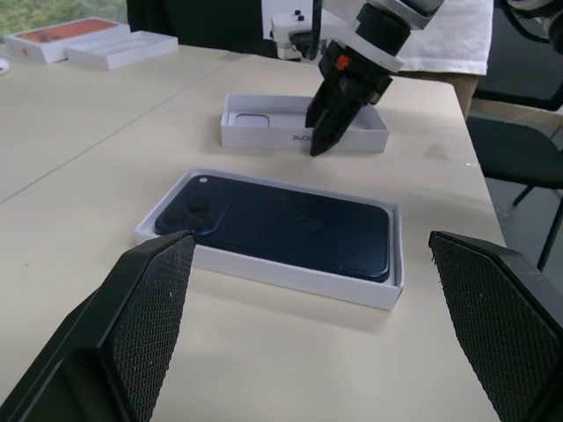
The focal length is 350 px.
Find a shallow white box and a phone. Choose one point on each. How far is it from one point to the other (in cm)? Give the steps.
Shallow white box: pixel (112, 53), depth ≈ 53.6 cm
Phone: pixel (284, 226), depth ≈ 23.6 cm
Offset across the image ≈ 37.5 cm
Depth offset = 53.6 − 23.6 = 30.0 cm
Straight-line distance = √(offset across the image² + depth offset²) = √(37.5² + 30.0²) = 48.0 cm
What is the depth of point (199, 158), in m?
0.33
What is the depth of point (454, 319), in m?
0.09
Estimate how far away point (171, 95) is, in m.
0.45
